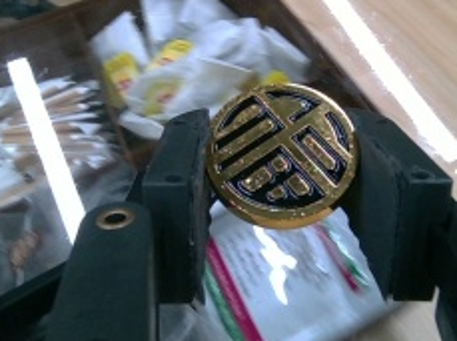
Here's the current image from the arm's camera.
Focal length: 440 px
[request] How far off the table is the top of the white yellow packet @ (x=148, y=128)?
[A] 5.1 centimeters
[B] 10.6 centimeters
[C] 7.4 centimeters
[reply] [A] 5.1 centimeters
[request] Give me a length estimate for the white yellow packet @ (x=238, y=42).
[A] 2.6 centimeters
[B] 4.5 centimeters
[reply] [B] 4.5 centimeters
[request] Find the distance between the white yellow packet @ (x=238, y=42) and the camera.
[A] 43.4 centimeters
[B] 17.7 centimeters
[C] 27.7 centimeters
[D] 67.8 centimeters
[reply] [C] 27.7 centimeters
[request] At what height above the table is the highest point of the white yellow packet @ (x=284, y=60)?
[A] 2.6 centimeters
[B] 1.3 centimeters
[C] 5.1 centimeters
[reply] [C] 5.1 centimeters
